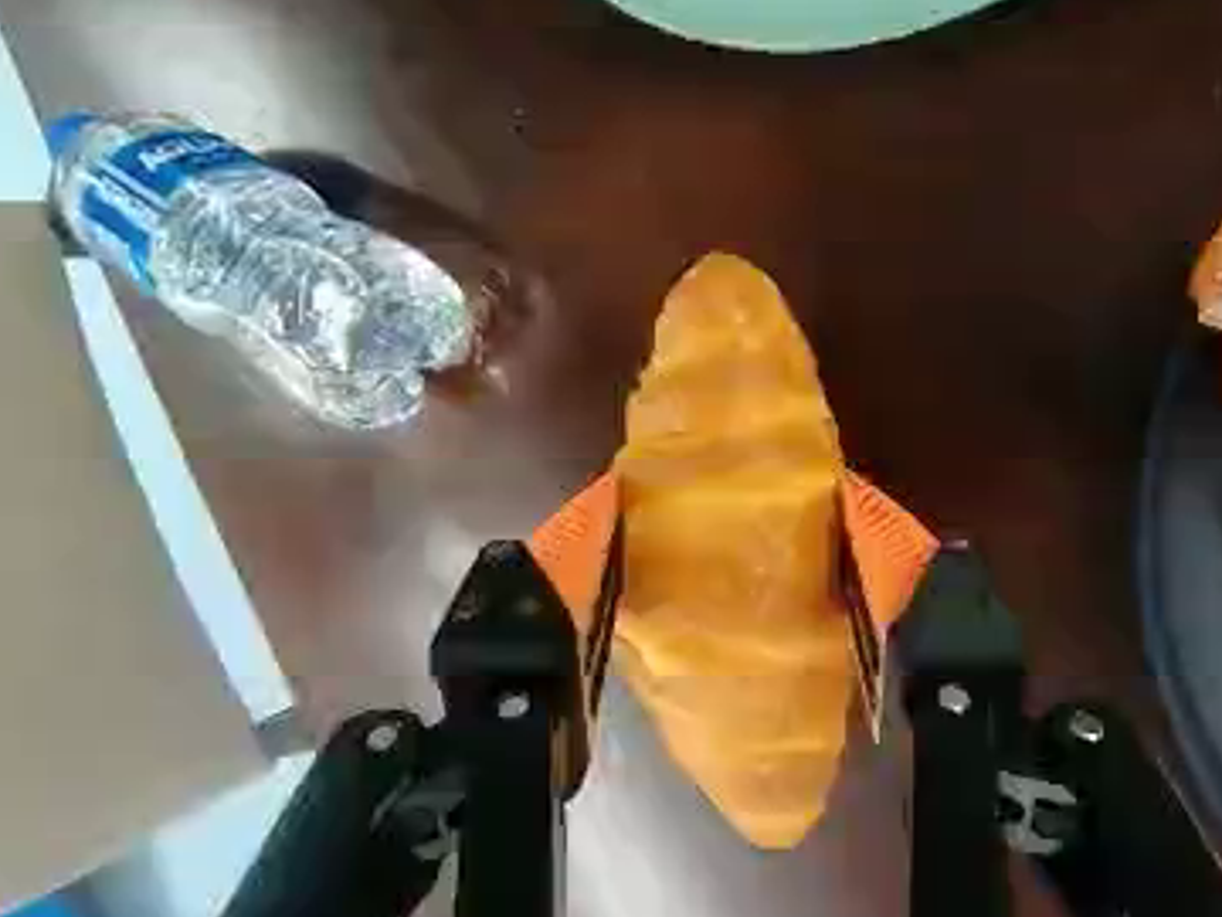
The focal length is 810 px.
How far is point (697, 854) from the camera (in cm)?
26.5
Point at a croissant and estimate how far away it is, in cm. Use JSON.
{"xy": [731, 623], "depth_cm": 16.7}
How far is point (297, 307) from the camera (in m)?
0.255
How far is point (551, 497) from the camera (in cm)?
28.2
